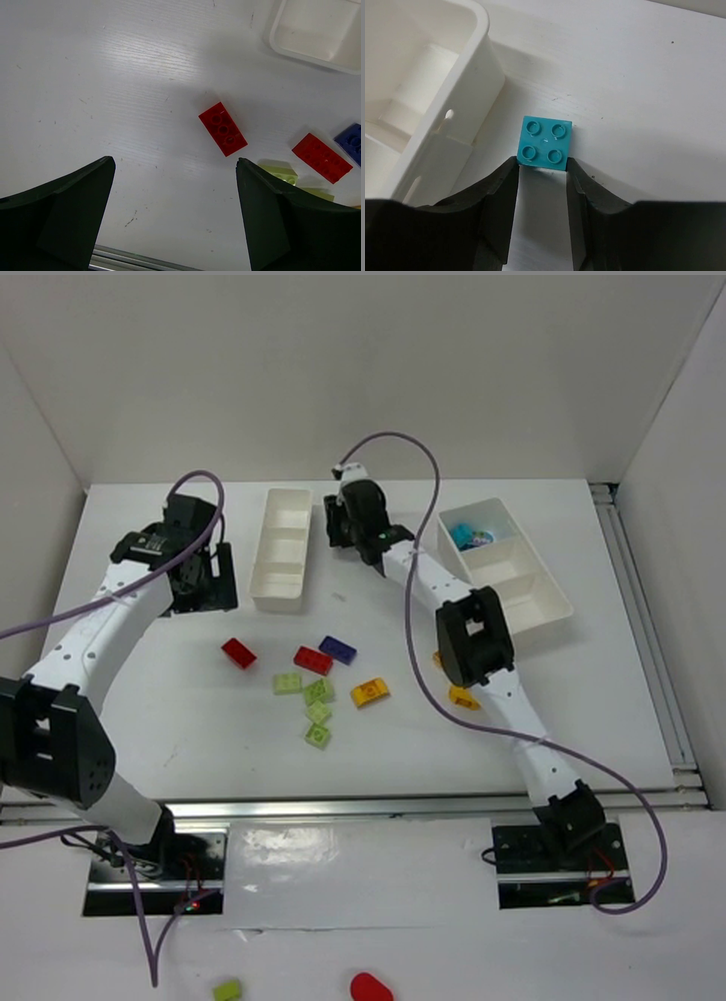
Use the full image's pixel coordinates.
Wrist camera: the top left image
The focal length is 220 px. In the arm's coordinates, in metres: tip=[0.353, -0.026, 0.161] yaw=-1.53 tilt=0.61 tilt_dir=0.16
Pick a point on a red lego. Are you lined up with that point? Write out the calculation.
Red lego: at (222, 129)
Spot straight below the gripper: (186, 119)
Gap right in the image ≈ 0.047 m
Gap up in the image ≈ -0.007 m
Image right, in the arm's axes = (cos(yaw), sin(yaw)) = (cos(-1.53), sin(-1.53)) = (0.041, -0.999)
Image up, in the arm's axes = (-sin(yaw), cos(yaw)) = (0.999, 0.041)
Move = gap right * image right + gap up * image up = 0.047 * (0.041, -0.999) + (-0.007) * (0.999, 0.041) = (-0.005, -0.047) m
New position = tip + move = (0.353, -0.026) + (-0.005, -0.047) = (0.348, -0.073) m
Distance to move = sqrt((-0.005)^2 + (-0.047)^2) = 0.047 m
Lined up (within 0.02 m)? 0.047 >= 0.02, so no
